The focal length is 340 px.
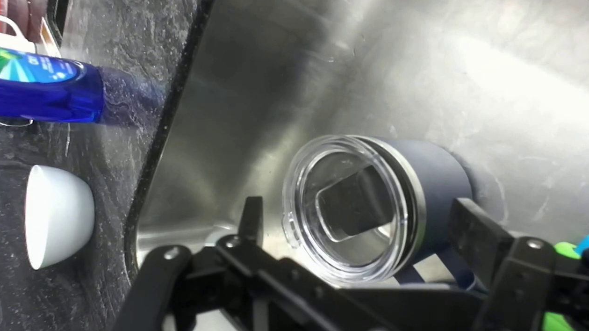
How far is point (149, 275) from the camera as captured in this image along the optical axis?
96mm

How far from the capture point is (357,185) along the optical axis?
213 millimetres

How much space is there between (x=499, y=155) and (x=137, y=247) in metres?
0.343

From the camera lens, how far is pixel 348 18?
319 mm

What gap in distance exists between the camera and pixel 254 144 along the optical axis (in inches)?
15.31

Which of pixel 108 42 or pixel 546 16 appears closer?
pixel 546 16

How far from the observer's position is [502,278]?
90 mm

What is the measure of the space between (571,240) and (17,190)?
68.6 centimetres

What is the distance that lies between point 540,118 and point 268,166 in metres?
0.264

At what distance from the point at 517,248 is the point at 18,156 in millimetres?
741

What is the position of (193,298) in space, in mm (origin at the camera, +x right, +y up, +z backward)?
(-33, -43, -111)

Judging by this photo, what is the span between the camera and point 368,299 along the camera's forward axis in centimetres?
8.9

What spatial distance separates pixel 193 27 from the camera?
0.273m

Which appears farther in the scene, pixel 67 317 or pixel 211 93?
pixel 67 317

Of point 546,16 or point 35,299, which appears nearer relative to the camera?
point 546,16

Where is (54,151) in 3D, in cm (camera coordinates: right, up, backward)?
(-40.1, 2.3, -57.5)

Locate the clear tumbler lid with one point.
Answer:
[346,210]

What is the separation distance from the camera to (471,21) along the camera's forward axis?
23.6cm
